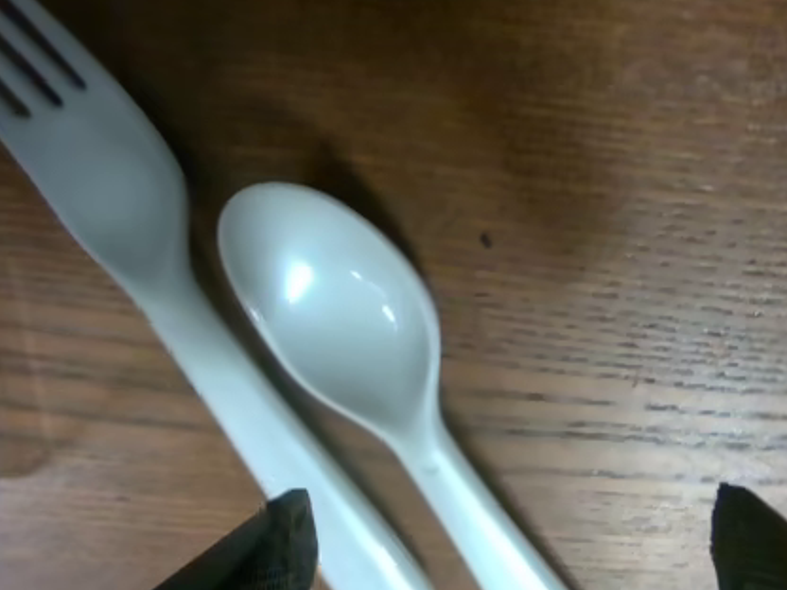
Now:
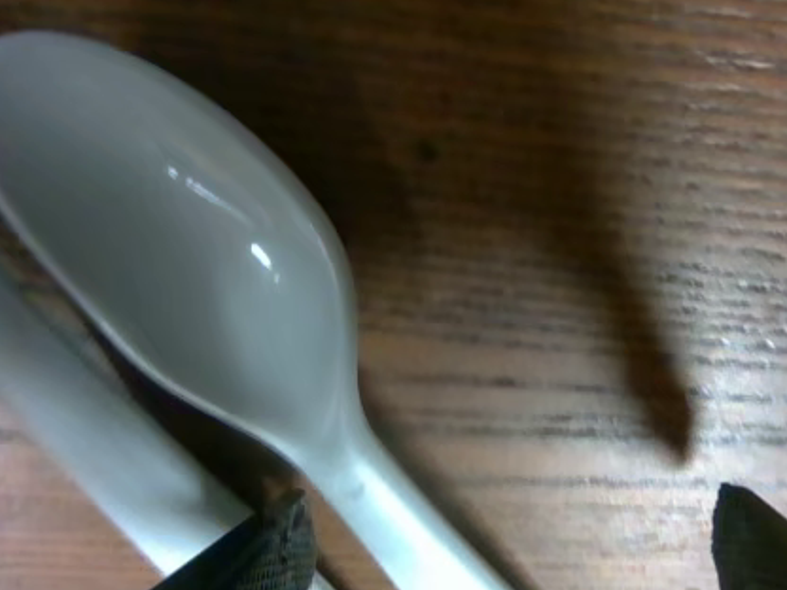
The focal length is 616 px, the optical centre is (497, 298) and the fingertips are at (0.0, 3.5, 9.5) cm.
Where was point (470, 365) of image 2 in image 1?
[512, 384]
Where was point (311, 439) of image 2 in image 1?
[404, 433]
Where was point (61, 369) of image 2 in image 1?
[247, 380]
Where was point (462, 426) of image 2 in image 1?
[506, 428]
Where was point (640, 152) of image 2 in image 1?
[630, 242]
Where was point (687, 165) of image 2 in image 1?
[662, 251]
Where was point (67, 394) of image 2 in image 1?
[246, 396]
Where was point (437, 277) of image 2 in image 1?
[492, 322]
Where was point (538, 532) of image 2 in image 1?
[559, 512]
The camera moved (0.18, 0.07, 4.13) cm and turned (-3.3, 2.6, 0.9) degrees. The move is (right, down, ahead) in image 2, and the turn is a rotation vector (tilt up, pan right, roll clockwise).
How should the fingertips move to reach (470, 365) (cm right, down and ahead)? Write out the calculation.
In image 1: (512, 384)
Lens distortion: small
Without the rotation = (512, 384) rotated by (3.3, -2.6, -0.9) degrees = (485, 348)
Disparity in y = 348 - 365 = -17 px
Pixels from centre = 348 - 298 = 50 px
Depth = (focal length * move down - pixels from centre * move ahead) / disparity = (616 * 0.07 - 50 * 4.13) / (-17) = (43.12 - 206.5) / (-17) = -163.38 / (-17) = 9.6 cm
Right of the camera = (x - centre x) * depth / focal length = (470 - 497) * 9.6 / 616 = -0.4 cm
Down from the camera = (y - centre y) * depth / focal length = (365 - 298) * 9.6 / 616 = 1.0 cm
Offset = (right, down, depth) - fingertips = (-0.4, 1.0, 9.6) - (0.0, 3.5, 9.5) = (-0.4, -2.5, 0.1) cm
If I closed now, would that point be between the fingertips? no
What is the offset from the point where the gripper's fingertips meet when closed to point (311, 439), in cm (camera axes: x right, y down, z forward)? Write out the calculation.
In image 1: (404, 433)
Lens distortion: small
Without the rotation = (404, 433) rotated by (3.3, -2.6, -0.9) degrees = (378, 399)
Disparity in x = 378 - 311 = 67 px
Pixels from centre = 378 - 497 = -119 px
Depth = (focal length * move right - pixels from centre * move ahead) / disparity = (616 * 0.18 - (-119) * 4.13) / 67 = (110.88 - (-491.47)) / 67 = 602.35 / 67 = 9.0 cm
Right of the camera = (x - centre x) * depth / focal length = (311 - 497) * 9.0 / 616 = -2.7 cm
Down from the camera = (y - centre y) * depth / focal length = (439 - 298) * 9.0 / 616 = 2.1 cm
Offset = (right, down, depth) - fingertips = (-2.7, 2.1, 9.0) - (0.0, 3.5, 9.5) = (-2.7, -1.4, -0.5) cm
If I closed now, would that point be between the fingertips? maybe
